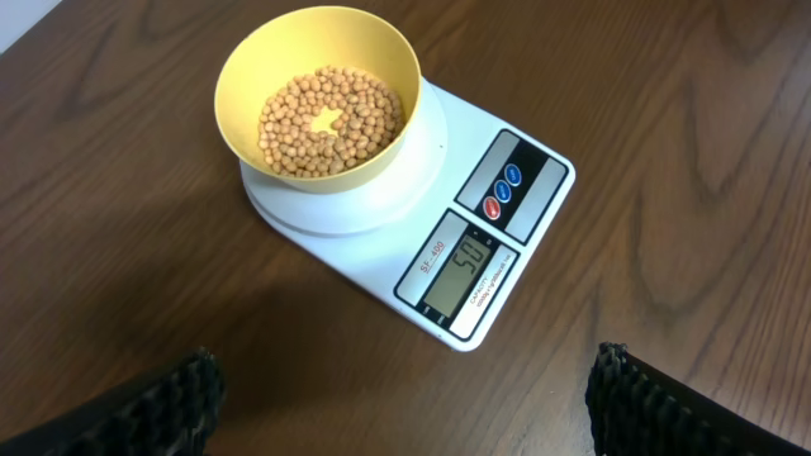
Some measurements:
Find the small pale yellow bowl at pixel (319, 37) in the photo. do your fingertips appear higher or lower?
Lower.
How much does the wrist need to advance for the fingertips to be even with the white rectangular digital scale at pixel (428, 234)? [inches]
6.5 in.
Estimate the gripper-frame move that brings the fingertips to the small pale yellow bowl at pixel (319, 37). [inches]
2.3 in left; 2.6 in up; 8.7 in forward.
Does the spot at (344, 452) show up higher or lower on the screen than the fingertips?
Lower.
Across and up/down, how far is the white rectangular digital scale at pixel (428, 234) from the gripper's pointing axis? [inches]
0.5 in right; 1.9 in down.
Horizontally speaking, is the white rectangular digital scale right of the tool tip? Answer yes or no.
Yes.
